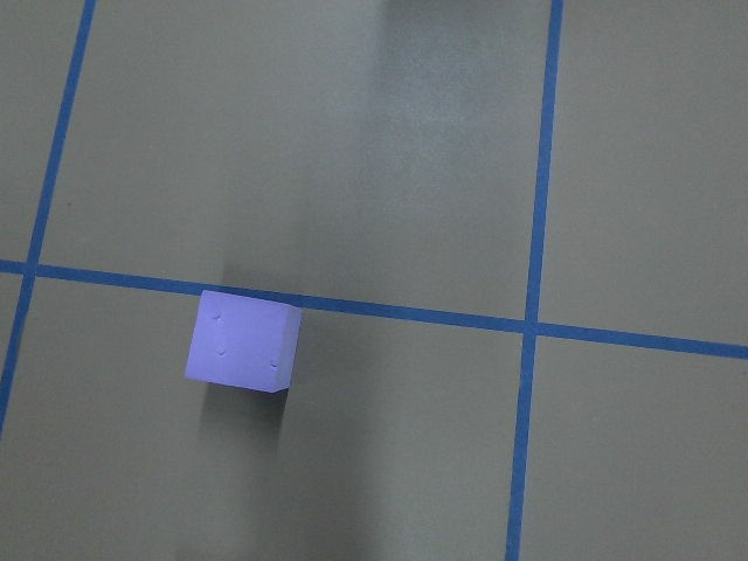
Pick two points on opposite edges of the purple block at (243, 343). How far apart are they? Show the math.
Actual size ≈ 6.0 cm
Opposite edges: (236, 386), (251, 299)
Size in pixels = sqrt((251 - 236)^2 + (386 - 299)^2) = 88 px
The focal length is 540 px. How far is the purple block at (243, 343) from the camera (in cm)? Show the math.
Depth = focal length * actual size / size in pixels = 540 * 6.0 / 88 = 36.8 cm
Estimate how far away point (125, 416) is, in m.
0.421
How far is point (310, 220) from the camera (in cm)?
44.2
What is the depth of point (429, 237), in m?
0.437
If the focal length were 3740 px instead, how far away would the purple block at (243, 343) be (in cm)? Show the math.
Depth = focal length * actual size / size in pixels = 3740 * 6.0 / 88 = 255.0 cm
